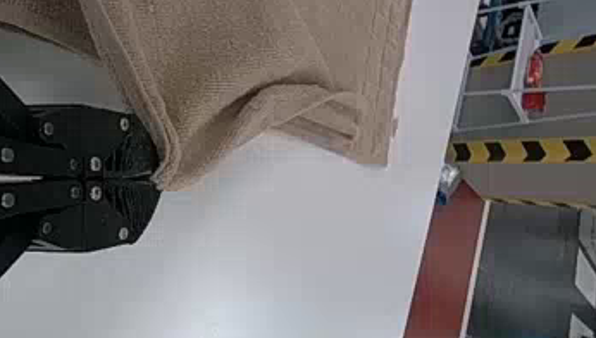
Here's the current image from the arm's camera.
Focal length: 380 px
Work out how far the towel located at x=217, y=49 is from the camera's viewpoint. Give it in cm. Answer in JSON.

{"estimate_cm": 29.4}

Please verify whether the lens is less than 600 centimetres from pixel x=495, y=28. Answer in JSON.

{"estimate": true}

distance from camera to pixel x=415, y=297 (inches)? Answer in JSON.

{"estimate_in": 89.7}

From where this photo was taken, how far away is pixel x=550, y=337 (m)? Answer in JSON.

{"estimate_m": 4.348}

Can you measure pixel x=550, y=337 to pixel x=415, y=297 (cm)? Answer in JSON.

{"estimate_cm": 323.8}

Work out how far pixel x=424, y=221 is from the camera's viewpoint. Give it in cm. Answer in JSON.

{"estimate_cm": 55.5}

